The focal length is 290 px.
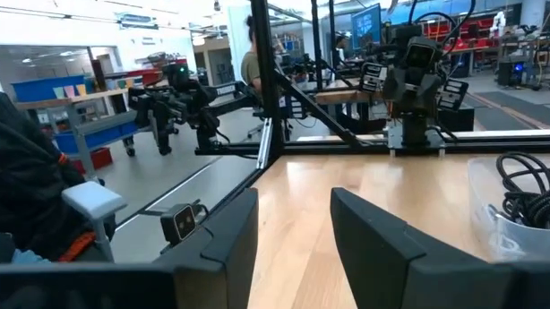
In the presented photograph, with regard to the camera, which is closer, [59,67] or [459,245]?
[459,245]

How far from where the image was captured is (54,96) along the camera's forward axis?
3313 mm

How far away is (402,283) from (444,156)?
0.673m

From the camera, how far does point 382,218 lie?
3.12 inches

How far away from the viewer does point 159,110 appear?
812mm

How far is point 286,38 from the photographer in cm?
478.6

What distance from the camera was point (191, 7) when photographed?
5.003 meters

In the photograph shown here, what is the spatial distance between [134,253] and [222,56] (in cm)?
396.5

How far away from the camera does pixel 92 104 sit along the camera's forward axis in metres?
3.748

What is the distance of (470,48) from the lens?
5.131 meters

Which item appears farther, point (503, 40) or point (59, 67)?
point (503, 40)

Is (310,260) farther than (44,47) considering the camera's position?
No

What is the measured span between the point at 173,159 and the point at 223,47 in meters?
2.309

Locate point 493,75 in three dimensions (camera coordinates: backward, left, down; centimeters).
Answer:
(-513.5, -388.1, -140.4)

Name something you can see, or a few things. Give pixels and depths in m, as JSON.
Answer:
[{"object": "tray", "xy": [508, 237], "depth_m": 0.292}]

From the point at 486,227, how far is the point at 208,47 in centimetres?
532.9

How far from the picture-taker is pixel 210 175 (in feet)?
11.036

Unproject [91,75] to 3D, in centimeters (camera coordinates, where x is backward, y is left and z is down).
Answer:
(-372.1, 239.3, -103.1)
